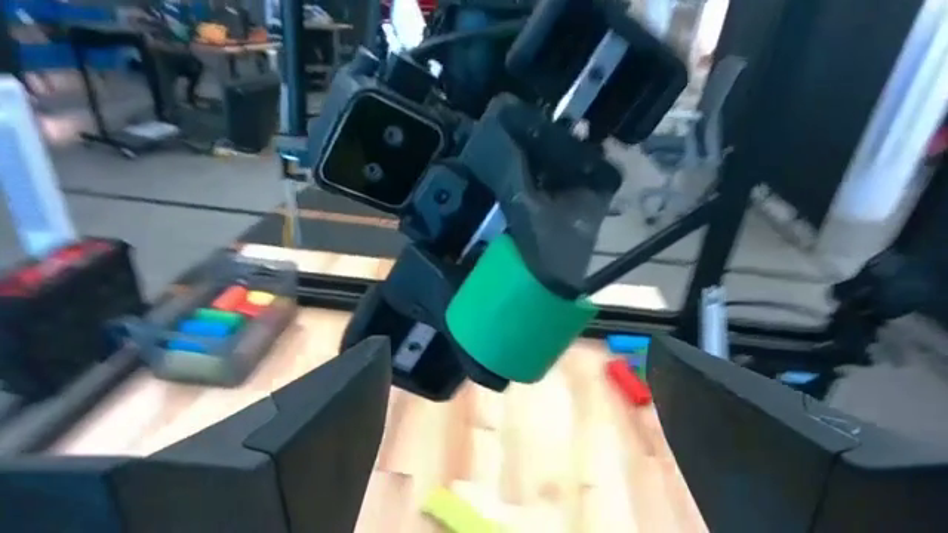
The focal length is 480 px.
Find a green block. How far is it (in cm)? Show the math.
Location: (510, 310)
Endpoints: (467, 280), (562, 353)
Apparent span = √((562 - 467)² + (353 - 280)²) = 120 px
Real span ≈ 3.6 cm
Depth = focal length × real span / apparent span = 480 × 3.6 / 120 = 14.4 cm
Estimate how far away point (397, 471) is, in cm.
49.3
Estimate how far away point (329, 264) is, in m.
0.86
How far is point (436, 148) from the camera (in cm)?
21.4
